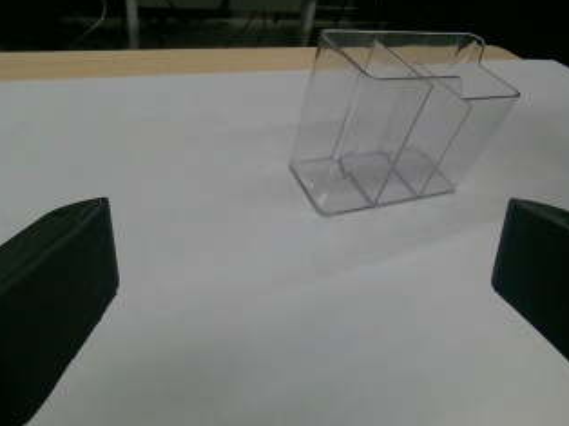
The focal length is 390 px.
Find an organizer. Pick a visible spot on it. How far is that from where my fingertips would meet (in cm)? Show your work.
Where the fingertips would meet: at (314, 215), depth ~ 11.2 cm
Organizer: at (408, 106), depth ~ 21.8 cm
Forward = object depth - fingertip depth = 21.8 - 11.2 = 10.6 cm
Right of the fingertips ~ 6.2 cm
Down from the fingertips ~ -5.9 cm
Straight-line distance = sqrt(forward**2 + right**2 + down**2) = sqrt(10.6**2 + 6.2**2 + (-5.9)**2) = 13.6 cm
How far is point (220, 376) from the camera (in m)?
0.180
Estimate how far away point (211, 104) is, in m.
0.339
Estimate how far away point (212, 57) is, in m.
0.442
